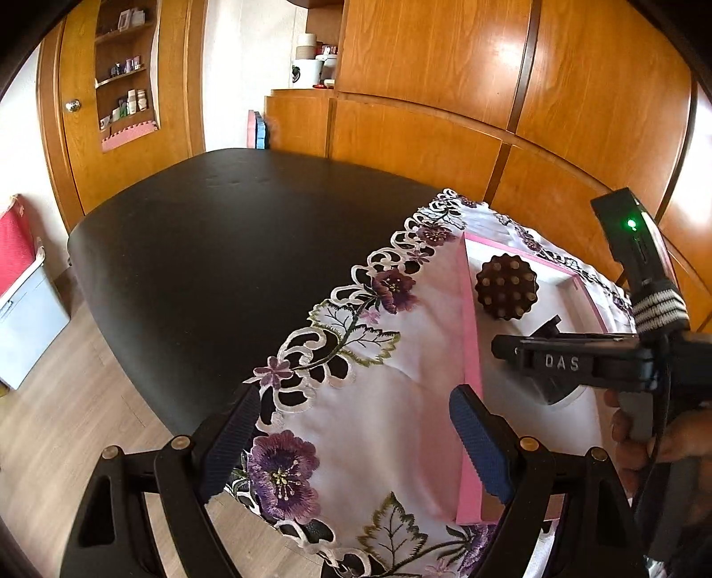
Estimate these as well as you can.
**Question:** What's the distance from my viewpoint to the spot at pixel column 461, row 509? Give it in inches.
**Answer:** The depth is 4.8 inches.

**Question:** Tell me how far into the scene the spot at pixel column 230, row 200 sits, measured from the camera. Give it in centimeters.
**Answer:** 38.3 centimeters, roughly.

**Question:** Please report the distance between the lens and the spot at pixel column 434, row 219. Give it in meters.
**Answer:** 0.380 meters from the camera.

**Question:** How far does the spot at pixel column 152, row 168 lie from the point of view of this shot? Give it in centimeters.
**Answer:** It's roughly 115.6 centimeters from the lens.

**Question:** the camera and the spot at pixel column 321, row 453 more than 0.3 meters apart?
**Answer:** no

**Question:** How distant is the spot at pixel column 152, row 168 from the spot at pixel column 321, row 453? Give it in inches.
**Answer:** I get 72.4 inches.

